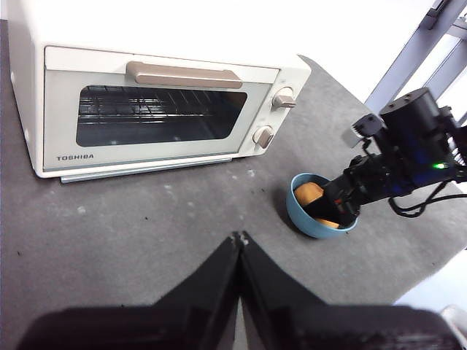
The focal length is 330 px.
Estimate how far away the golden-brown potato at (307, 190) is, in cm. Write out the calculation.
Physical span ≈ 3.5 cm
Endpoints: (303, 183), (313, 201)
Span in the image = √((313 - 303)² + (201 - 183)²) = 21 px
Depth = focal length · physical span / span in the image = 330 · 3.5 / 21 = 55.0 cm
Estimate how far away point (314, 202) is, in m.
0.521
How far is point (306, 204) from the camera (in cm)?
52.8
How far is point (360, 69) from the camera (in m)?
1.493
